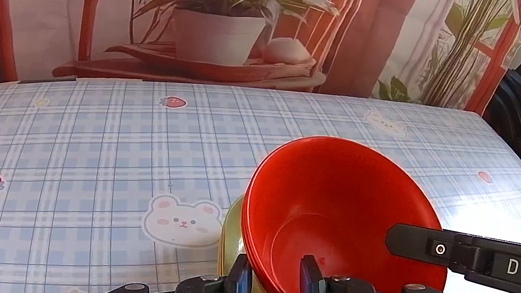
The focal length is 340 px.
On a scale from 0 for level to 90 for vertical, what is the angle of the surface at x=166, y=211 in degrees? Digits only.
0
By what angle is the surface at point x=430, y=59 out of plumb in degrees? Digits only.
3
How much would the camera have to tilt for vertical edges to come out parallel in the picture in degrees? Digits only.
38
